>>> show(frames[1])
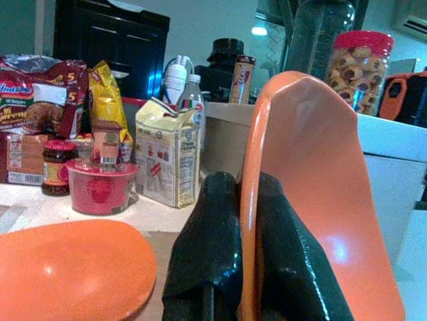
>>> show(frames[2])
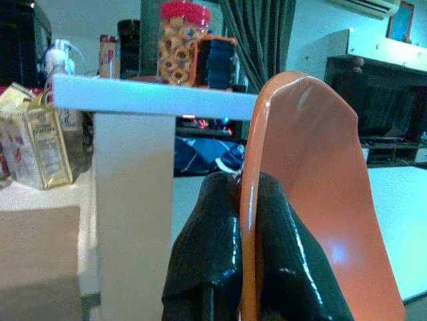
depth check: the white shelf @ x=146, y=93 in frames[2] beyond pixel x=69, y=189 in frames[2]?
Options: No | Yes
No
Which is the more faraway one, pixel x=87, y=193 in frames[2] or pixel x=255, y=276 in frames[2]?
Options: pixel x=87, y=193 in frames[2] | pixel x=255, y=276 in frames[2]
pixel x=87, y=193 in frames[2]
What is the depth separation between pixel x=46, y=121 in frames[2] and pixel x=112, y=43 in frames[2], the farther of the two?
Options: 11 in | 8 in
8 in
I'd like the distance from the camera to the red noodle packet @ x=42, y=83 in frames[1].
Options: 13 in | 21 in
21 in
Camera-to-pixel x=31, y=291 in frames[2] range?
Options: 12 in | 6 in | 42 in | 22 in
12 in
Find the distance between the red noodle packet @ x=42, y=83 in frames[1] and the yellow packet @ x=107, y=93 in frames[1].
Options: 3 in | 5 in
5 in
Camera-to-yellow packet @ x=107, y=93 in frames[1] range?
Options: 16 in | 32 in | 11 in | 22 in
22 in
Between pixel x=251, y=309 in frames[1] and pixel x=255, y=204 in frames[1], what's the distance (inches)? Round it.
1 in
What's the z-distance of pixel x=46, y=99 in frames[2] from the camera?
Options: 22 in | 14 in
22 in
